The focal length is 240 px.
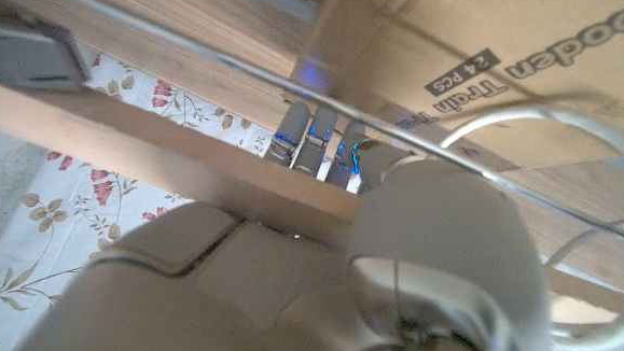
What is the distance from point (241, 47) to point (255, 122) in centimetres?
16.8

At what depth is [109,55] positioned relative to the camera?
16.79 inches

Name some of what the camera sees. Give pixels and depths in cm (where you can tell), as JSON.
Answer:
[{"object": "box", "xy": [493, 81], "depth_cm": 9.8}, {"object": "stick", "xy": [137, 135]}]

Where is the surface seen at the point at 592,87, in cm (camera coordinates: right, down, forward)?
(10.3, -3.0, 8.4)

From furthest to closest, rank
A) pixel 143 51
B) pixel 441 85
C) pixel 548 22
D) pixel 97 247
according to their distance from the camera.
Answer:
pixel 97 247 → pixel 143 51 → pixel 441 85 → pixel 548 22

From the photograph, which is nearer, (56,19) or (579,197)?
(579,197)

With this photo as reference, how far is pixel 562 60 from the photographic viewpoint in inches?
3.18

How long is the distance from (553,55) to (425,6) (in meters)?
0.047

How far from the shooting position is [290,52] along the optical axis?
0.774 ft

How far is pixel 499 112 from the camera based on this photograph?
0.109 meters

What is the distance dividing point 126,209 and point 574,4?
526mm

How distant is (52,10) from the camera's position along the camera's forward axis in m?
0.360

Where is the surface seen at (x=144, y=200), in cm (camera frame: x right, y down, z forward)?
(-28.0, 4.1, 41.9)

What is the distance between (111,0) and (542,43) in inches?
15.05

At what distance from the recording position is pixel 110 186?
42.0cm

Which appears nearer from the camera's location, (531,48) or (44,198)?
(531,48)

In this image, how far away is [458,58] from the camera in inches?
3.79

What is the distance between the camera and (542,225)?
1.100 feet
